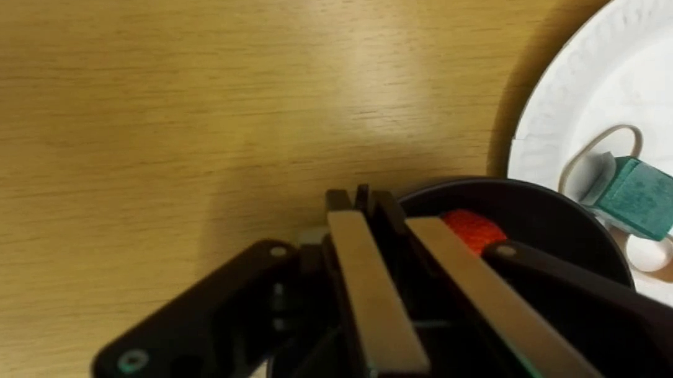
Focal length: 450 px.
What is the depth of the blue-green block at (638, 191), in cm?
22.8
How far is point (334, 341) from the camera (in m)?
0.090
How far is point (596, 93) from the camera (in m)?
0.246
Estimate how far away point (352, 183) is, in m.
0.238
